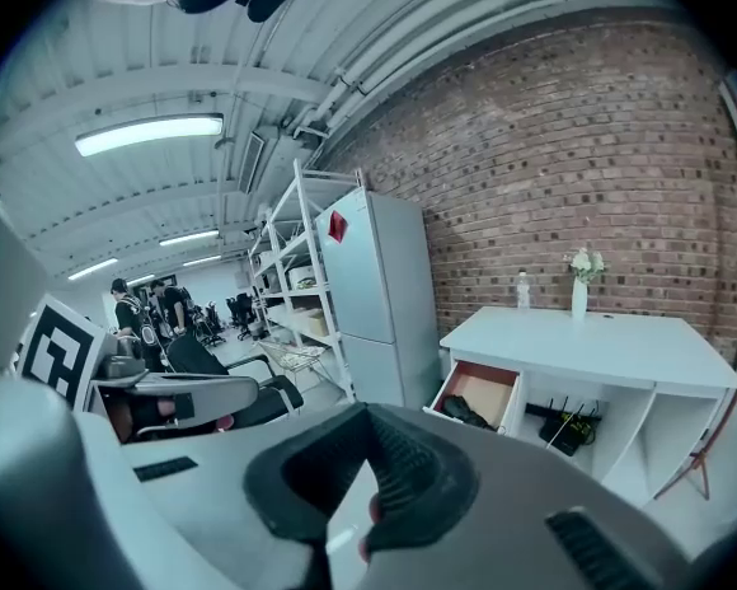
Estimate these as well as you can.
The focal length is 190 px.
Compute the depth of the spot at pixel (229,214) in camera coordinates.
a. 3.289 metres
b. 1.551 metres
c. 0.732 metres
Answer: a. 3.289 metres
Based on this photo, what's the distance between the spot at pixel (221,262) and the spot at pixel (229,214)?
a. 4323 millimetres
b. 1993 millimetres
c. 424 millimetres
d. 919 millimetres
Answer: b. 1993 millimetres
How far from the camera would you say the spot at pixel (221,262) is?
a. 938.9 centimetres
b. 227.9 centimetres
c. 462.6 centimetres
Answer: c. 462.6 centimetres
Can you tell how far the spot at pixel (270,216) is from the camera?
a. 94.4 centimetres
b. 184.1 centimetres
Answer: b. 184.1 centimetres
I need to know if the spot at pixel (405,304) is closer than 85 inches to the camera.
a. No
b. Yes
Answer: b. Yes
